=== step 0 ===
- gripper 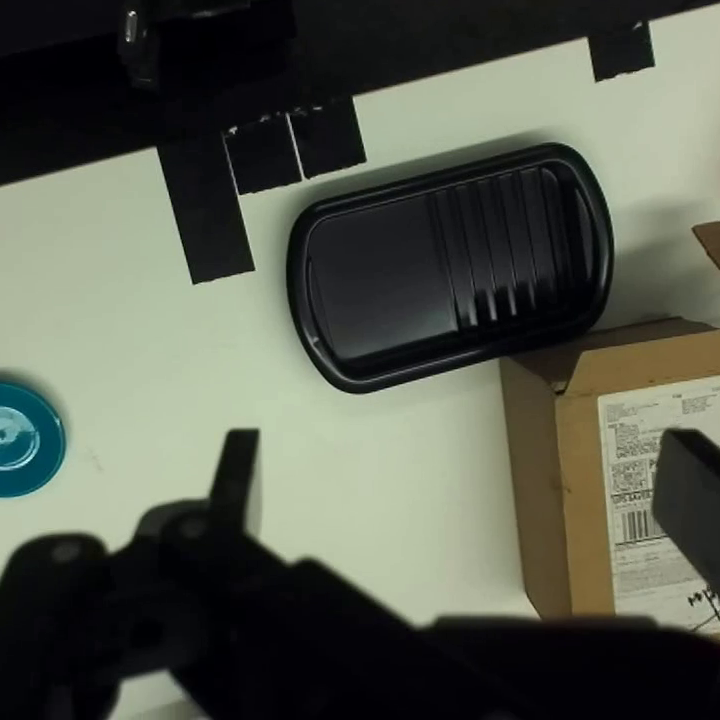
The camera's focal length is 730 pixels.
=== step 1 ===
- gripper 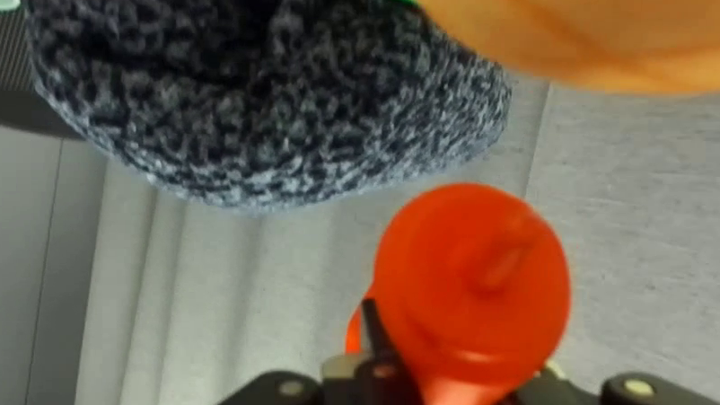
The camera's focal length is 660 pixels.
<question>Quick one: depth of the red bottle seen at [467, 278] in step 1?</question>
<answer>about 118 mm</answer>
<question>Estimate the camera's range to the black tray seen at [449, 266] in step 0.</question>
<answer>about 579 mm</answer>
